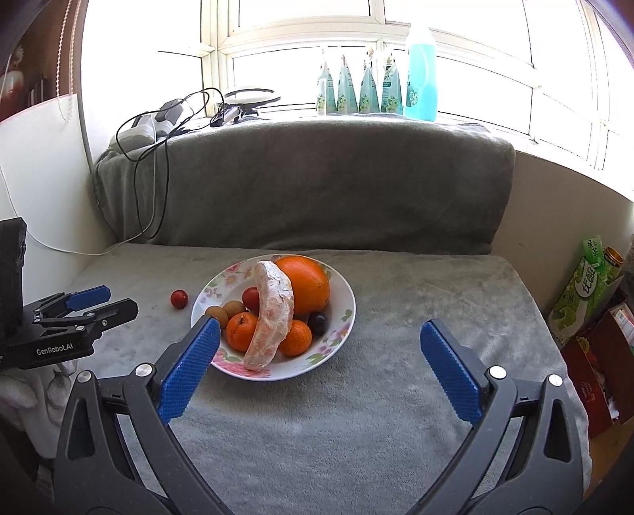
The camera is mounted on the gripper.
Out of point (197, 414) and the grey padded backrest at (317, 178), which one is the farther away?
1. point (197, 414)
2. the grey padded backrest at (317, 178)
2.
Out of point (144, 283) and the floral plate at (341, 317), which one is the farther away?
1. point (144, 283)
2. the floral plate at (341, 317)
1.
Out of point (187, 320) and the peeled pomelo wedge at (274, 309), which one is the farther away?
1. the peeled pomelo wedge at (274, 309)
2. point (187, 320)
2.
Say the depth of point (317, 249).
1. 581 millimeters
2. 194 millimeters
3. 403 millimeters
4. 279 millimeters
3.
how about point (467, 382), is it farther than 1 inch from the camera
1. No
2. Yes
2.
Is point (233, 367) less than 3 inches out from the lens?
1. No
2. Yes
1.
